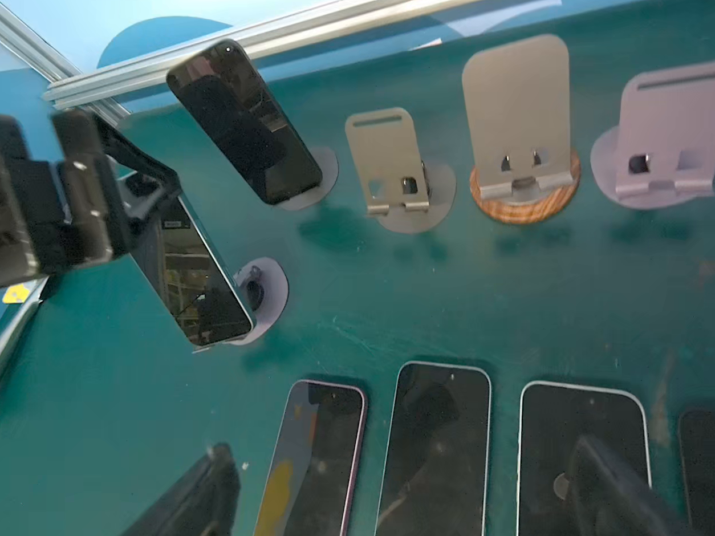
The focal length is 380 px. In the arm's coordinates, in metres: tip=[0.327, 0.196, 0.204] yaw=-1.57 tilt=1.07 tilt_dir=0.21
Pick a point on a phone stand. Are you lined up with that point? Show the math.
Phone stand: at (653, 159)
Where the gripper would land if lowered straight down: (497, 487)
Gap right in the image: about 0.138 m
Gap up in the image: about 0.177 m
Image right, in the arm's axes = (cos(yaw), sin(yaw)) = (cos(-1.57), sin(-1.57)) = (0.001, -1.000)
Image up, in the arm's axes = (-sin(yaw), cos(yaw)) = (1.000, 0.001)
Move = gap right * image right + gap up * image up = 0.138 * (0.001, -1.000) + 0.177 * (1.000, 0.001) = (0.177, -0.138) m
New position = tip + move = (0.327, 0.196) + (0.177, -0.138) = (0.504, 0.058) m
Distance to move = sqrt(0.177^2 + (-0.138)^2) = 0.224 m
Lined up (within 0.02 m)? 0.224 >= 0.02, so no
